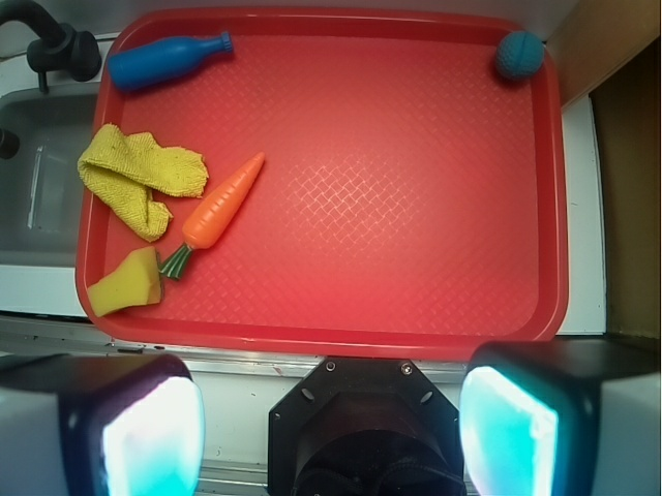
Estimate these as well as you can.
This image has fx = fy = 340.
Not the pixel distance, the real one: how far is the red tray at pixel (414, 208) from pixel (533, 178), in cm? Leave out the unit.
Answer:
11
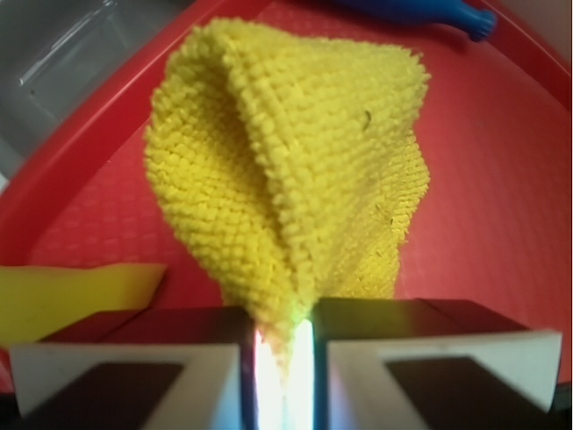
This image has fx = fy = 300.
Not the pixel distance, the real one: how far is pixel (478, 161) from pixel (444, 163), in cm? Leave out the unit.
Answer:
2
